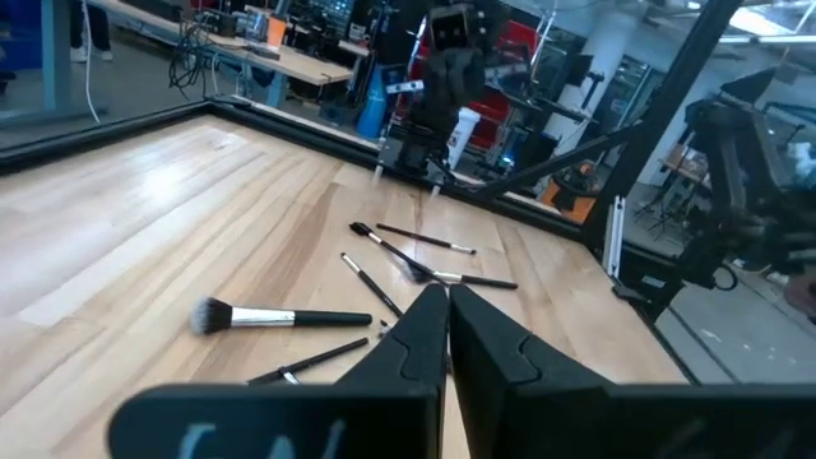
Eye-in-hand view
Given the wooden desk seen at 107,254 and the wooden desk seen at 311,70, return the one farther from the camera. The wooden desk seen at 311,70 is farther.
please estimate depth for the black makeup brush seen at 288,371 11.3 in or so.
